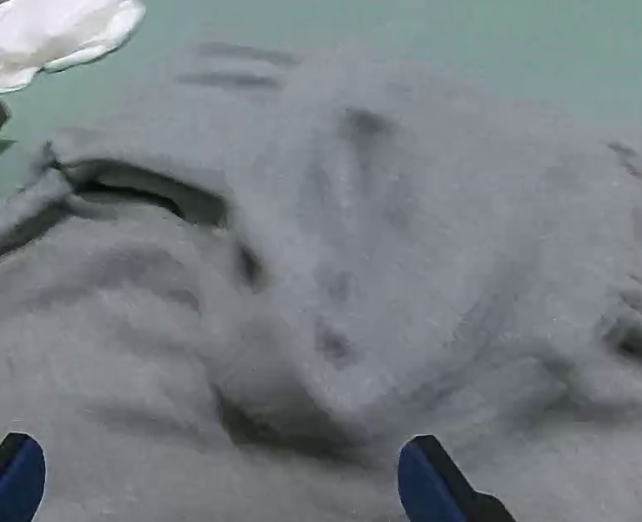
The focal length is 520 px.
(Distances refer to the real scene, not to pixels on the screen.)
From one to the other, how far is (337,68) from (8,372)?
0.284 meters

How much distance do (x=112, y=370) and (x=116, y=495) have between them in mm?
54

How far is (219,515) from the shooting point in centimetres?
14.3

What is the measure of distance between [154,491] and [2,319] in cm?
11.9

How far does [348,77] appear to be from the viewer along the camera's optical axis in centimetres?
33.6

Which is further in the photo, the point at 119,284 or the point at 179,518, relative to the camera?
the point at 119,284

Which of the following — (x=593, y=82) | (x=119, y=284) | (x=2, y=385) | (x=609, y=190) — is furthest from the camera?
(x=593, y=82)

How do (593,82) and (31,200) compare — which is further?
(593,82)

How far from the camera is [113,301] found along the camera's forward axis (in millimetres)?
207

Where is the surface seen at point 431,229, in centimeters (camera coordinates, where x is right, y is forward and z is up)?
(5.0, 22.7, 1.5)

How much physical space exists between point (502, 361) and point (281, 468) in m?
0.089

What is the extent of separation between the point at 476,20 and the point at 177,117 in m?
0.382

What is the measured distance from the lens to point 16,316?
0.665 ft

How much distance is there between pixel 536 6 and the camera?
57.2 cm

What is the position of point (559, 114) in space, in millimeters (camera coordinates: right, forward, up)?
(176, 334, 107)

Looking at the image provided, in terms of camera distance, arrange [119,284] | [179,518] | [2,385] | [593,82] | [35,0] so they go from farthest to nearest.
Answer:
[35,0] → [593,82] → [119,284] → [2,385] → [179,518]

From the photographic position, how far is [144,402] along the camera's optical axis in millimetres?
173

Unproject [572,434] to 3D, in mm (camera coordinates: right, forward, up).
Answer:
(94, 164, -59)

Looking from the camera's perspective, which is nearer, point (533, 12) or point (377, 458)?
point (377, 458)

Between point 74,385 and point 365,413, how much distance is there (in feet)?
0.361

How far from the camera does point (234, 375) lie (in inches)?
6.84

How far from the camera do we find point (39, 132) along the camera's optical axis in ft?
1.212

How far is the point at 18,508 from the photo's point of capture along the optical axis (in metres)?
0.076
